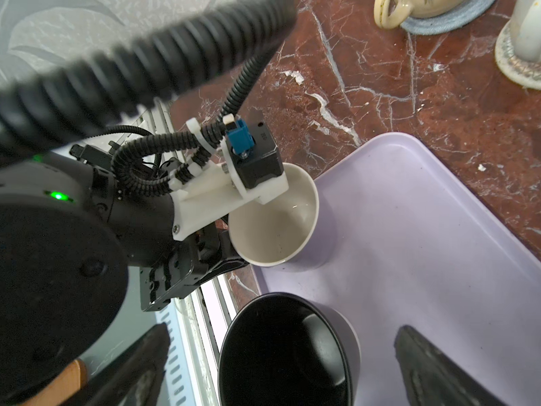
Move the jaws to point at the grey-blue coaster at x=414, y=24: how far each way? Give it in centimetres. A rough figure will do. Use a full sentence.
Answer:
The end effector points straight at the grey-blue coaster after shifting 17 centimetres to the right and 15 centimetres up.
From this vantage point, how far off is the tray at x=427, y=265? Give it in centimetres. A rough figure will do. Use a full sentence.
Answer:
The range from the camera to the tray at x=427, y=265 is 20 centimetres.
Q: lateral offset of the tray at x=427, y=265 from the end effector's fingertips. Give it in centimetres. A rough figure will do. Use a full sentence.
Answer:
The off-center distance of the tray at x=427, y=265 from the gripper centerline is 14 centimetres to the right.
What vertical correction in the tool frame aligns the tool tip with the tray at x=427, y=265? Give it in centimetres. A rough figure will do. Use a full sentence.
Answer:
The up/down move of the end effector in its own frame that lines it up with the tray at x=427, y=265 is 5 centimetres down.
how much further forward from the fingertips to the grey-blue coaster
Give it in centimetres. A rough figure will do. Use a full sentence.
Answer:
The forward distance from the fingertips along the approach axis to the grey-blue coaster is 28 centimetres.
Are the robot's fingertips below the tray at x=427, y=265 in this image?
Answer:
Yes.
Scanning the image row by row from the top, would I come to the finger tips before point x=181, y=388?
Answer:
Yes.
